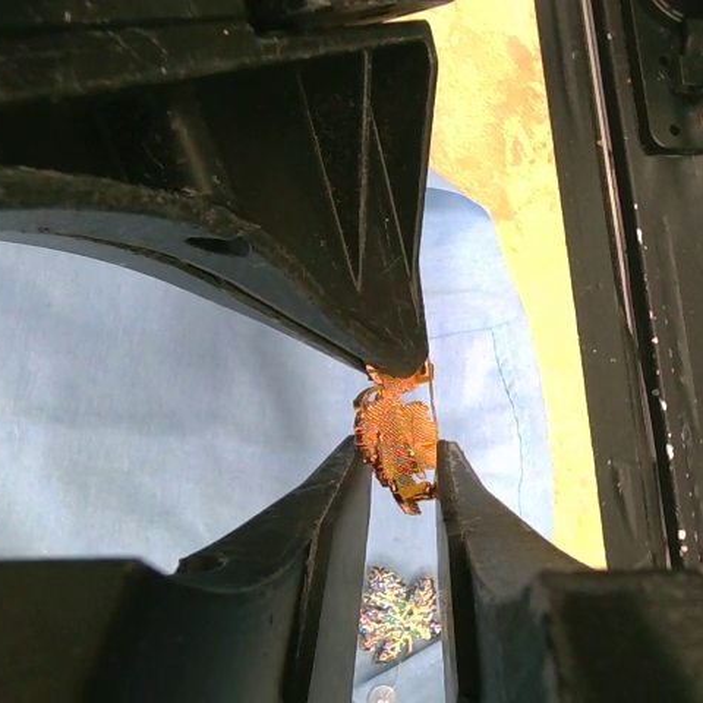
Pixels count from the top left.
How far is the small orange-red beaded brooch near (x=397, y=431) from my fingertips?
0.012m.

